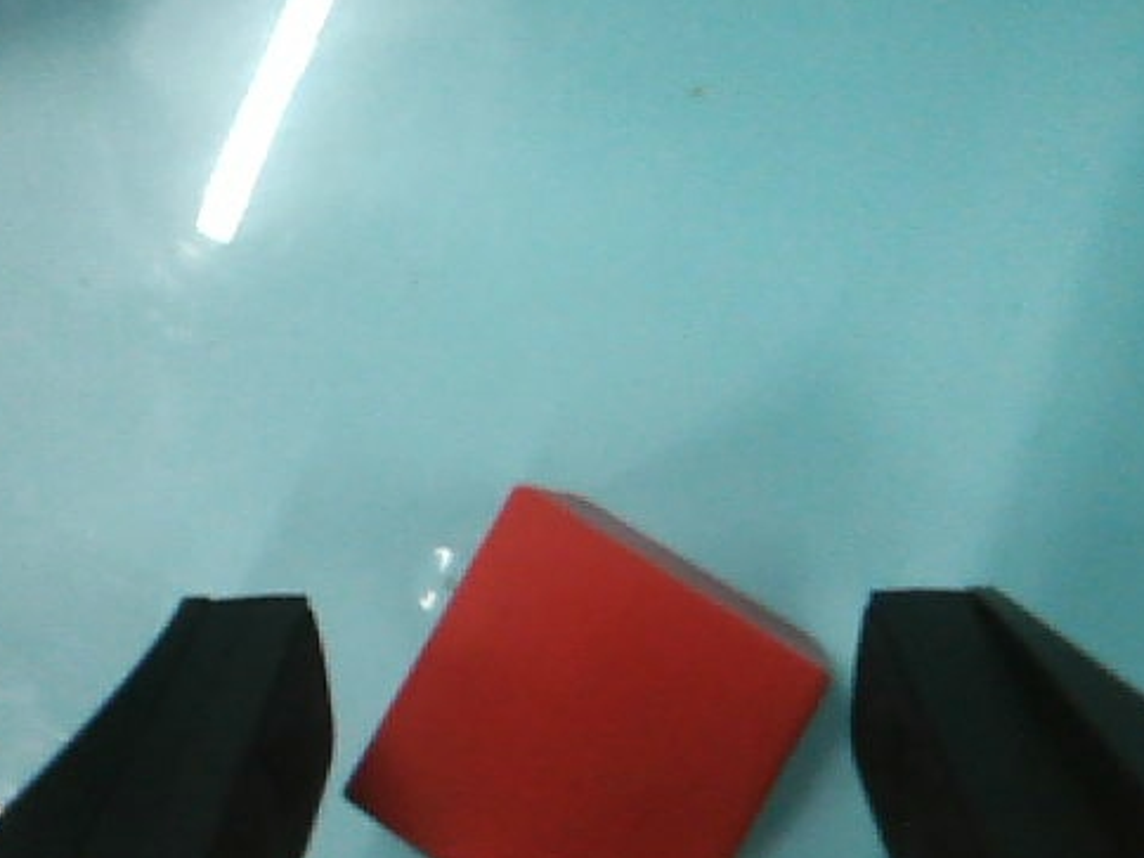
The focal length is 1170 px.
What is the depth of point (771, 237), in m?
0.160
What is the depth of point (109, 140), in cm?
17.7
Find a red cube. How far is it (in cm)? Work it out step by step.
Position in the image: (587, 733)
Endpoints: (428, 644), (747, 824)
Size in pixels = sqrt((747 - 428)^2 + (824 - 644)^2) = 366 px
Actual size: about 3.4 cm
Depth = focal length * actual size / size in pixels = 1170 * 3.4 / 366 = 10.9 cm
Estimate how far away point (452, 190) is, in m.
0.168
